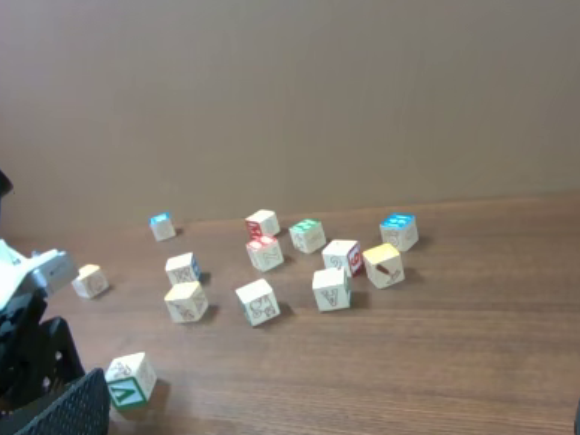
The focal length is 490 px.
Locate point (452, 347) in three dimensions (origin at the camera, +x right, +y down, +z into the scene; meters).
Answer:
(0.125, 0.100, 0.361)

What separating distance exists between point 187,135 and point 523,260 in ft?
1.608

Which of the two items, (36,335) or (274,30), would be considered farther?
(274,30)

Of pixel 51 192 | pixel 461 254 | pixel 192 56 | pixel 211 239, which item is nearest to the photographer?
pixel 461 254

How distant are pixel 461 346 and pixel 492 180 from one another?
283 mm

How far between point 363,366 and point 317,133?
1.146 feet

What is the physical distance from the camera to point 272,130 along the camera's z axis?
662 millimetres

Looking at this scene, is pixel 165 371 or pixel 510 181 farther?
pixel 510 181

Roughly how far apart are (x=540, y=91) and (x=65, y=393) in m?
0.551

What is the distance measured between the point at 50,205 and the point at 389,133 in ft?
2.077

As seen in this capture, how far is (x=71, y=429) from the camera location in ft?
0.282

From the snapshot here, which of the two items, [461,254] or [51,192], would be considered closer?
[461,254]

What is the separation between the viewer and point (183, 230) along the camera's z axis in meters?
0.763

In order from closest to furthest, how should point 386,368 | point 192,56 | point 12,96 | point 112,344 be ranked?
point 386,368, point 112,344, point 192,56, point 12,96

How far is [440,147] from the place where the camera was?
580 millimetres

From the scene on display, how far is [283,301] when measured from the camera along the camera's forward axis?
492 mm

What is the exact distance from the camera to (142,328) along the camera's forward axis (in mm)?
527

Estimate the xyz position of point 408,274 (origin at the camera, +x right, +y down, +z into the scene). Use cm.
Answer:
(11.9, 5.7, 47.3)

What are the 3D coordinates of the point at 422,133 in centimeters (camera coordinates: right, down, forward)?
(16.3, -10.3, 58.1)

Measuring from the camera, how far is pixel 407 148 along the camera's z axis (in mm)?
598

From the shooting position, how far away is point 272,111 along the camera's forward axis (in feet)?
2.125

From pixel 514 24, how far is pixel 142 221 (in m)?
0.629

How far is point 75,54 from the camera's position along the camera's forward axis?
730 mm
